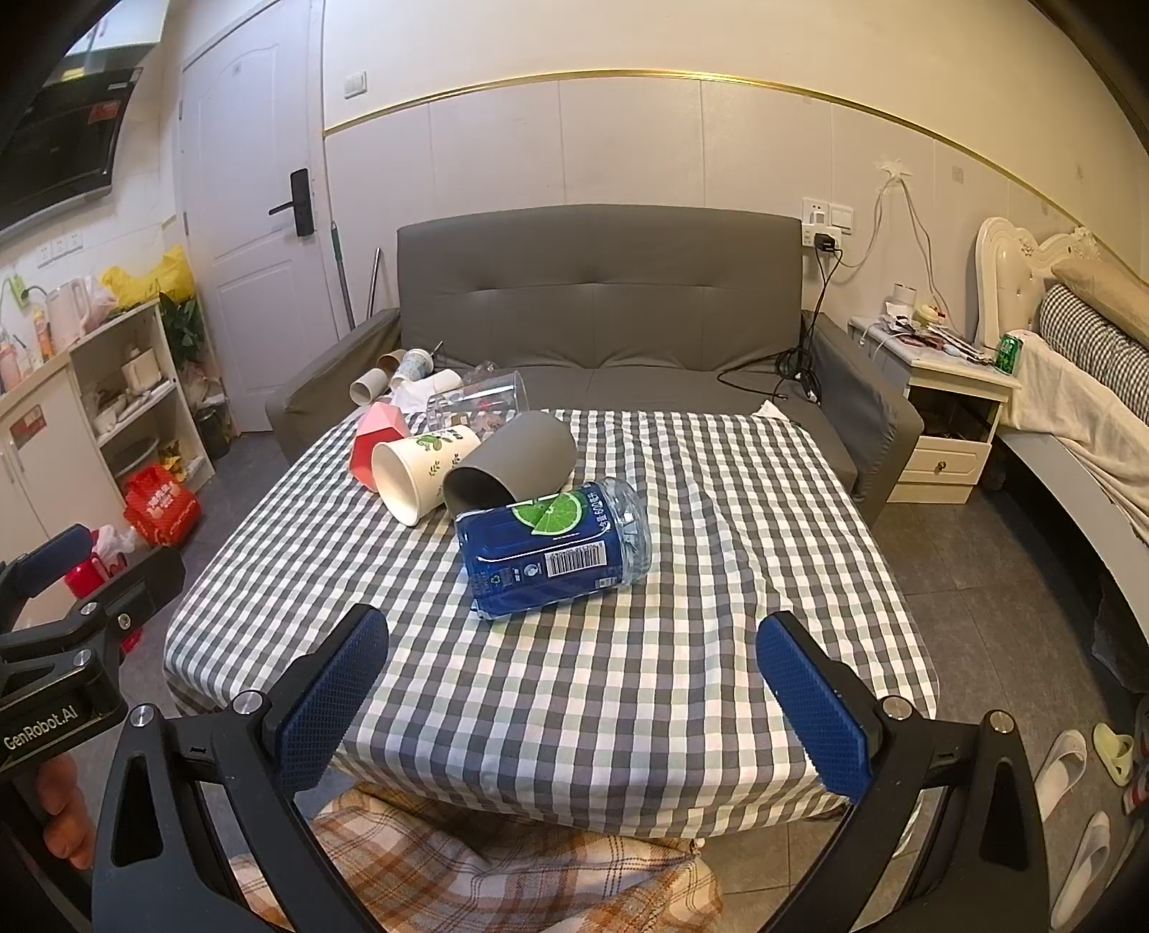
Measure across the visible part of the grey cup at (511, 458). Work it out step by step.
Physical size ≈ 10.5 cm
Endpoints: (446, 474), (574, 444)
Size in the image = sqrt((574 - 446)^2 + (474 - 444)^2) = 131 px
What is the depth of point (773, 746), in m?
0.187
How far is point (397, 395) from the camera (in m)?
1.027
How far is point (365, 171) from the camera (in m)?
1.041
